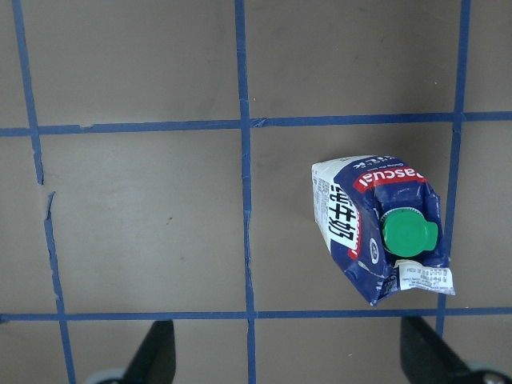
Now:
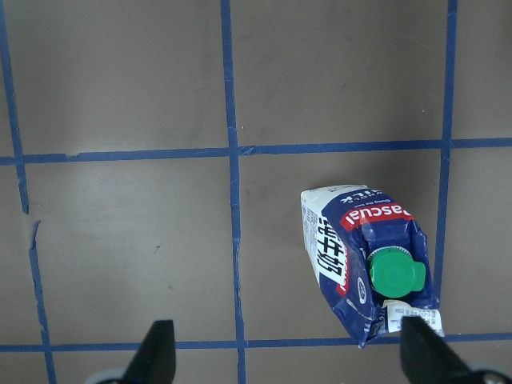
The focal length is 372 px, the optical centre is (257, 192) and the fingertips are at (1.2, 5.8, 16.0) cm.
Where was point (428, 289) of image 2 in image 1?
[440, 249]
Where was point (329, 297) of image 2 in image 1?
[340, 261]
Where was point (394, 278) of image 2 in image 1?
[406, 238]
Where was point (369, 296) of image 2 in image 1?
[381, 255]
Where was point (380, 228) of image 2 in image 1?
[393, 190]
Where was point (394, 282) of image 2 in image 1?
[406, 242]
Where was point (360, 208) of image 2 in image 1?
[373, 171]
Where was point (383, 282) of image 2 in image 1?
[396, 242]
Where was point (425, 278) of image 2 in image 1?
[437, 238]
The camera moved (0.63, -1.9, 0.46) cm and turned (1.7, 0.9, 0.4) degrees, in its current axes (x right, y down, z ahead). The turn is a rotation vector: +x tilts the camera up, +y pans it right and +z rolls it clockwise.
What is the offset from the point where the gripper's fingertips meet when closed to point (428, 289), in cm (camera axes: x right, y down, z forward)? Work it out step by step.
Same point in image 1: (440, 249)
Lens distortion: small
With the camera's turn undone = (440, 249) rotated by (-1.7, -0.9, -0.4) degrees = (434, 259)
Shift in y = 259 - 289 = -30 px
Pixels from centre = 259 - 192 = 67 px
Depth = (focal length * move down - pixels from centre * move ahead) / shift = (372 * (-1.9) - 67 * 0.46) / (-30) = (-706.8 - 30.82) / (-30) = -737.62 / (-30) = 24.6 cm
Right of the camera = (x - centre x) * depth / focal length = (428 - 257) * 24.6 / 372 = 11.3 cm
Down from the camera = (y - centre y) * depth / focal length = (289 - 192) * 24.6 / 372 = 6.4 cm
From the fingertips = (right, down, depth) - fingertips = (11.3, 6.4, 24.6) - (1.2, 5.8, 16.0) = (10.1, 0.6, 8.6) cm
Would the fingertips close on that exact spot? no
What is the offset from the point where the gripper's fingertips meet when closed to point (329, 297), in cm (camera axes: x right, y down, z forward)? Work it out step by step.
Same point in image 1: (340, 261)
Lens distortion: small
With the camera's turn undone = (340, 261) rotated by (-1.7, -0.9, -0.4) degrees = (335, 272)
Shift in y = 272 - 297 = -25 px
Pixels from centre = 272 - 192 = 80 px
Depth = (focal length * move down - pixels from centre * move ahead) / shift = (372 * (-1.9) - 80 * 0.46) / (-25) = (-706.8 - 36.8) / (-25) = -743.6 / (-25) = 29.7 cm
Right of the camera = (x - centre x) * depth / focal length = (329 - 257) * 29.7 / 372 = 5.7 cm
Down from the camera = (y - centre y) * depth / focal length = (297 - 192) * 29.7 / 372 = 8.4 cm
From the fingertips = (right, down, depth) - fingertips = (5.7, 8.4, 29.7) - (1.2, 5.8, 16.0) = (4.5, 2.6, 13.7) cm
Would the fingertips close on that exact spot? no
